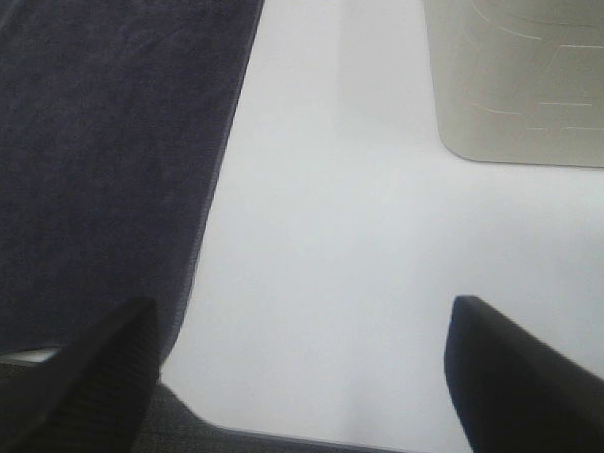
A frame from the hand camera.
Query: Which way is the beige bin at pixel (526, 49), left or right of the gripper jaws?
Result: right
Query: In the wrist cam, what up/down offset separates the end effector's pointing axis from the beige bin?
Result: 4.8 cm up
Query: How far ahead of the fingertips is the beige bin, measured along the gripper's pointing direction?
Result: 22.0 cm
